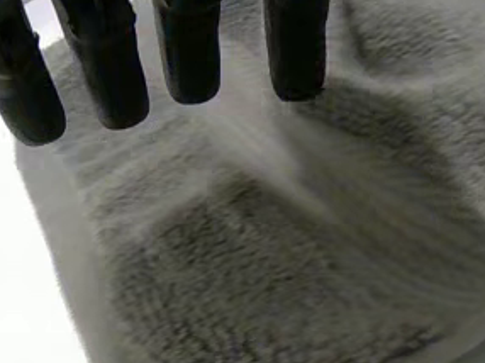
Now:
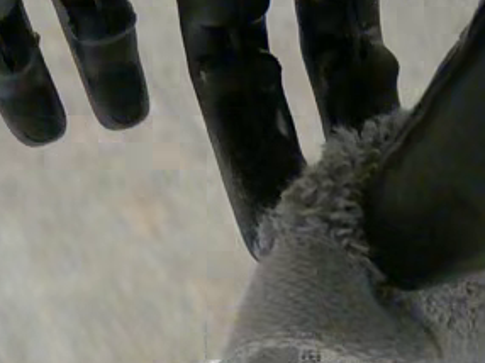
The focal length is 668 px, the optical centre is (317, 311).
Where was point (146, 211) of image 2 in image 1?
out of view
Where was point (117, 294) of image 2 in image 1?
out of view
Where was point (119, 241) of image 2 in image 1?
out of view
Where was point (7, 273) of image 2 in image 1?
out of view
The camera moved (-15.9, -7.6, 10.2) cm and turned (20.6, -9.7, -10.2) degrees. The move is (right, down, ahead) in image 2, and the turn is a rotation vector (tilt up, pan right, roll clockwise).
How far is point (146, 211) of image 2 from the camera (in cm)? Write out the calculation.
In image 1: out of view, so can't triangulate
Depth ≈ 58.0 cm
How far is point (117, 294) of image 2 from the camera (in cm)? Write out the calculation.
In image 1: out of view, so can't triangulate
Depth ≈ 59.1 cm
